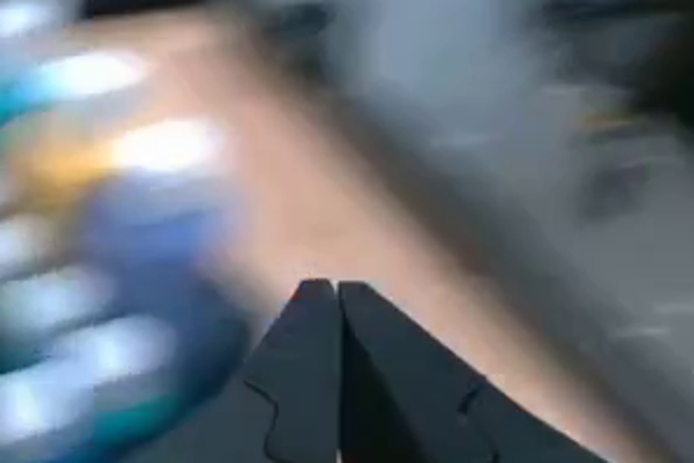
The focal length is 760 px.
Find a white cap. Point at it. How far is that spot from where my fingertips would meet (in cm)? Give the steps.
Where the fingertips would meet: at (347, 366), depth ≈ 10.9 cm
White cap: at (24, 412), depth ≈ 24.6 cm
Forward = object depth - fingertip depth = 24.6 - 10.9 = 13.7 cm
Right of the fingertips ≈ -9.2 cm
Down from the fingertips ≈ 3.9 cm
Straight-line distance = sqrt(forward^2 + right^2 + down^2) = sqrt(13.7^2 + (-9.2)^2 + 3.9^2) = 17.0 cm
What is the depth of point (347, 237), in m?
0.48
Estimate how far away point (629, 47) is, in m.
2.65
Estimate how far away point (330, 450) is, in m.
0.06
